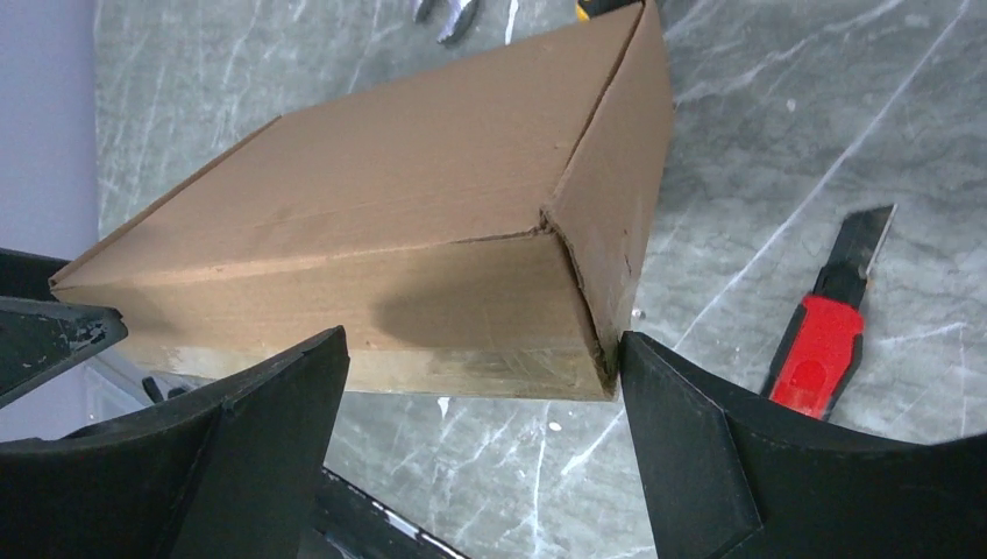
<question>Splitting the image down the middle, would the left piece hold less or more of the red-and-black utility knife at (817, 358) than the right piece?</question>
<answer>Less</answer>
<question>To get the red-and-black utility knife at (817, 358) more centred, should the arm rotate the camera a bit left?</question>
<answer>No</answer>
